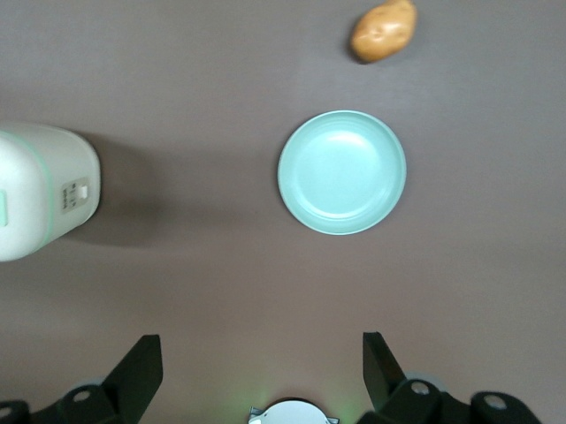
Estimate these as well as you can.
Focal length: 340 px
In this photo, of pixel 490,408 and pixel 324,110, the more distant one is pixel 324,110.
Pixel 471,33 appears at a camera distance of 50.7cm.
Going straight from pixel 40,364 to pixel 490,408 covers 84.1cm.
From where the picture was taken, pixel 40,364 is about 67.4cm away.
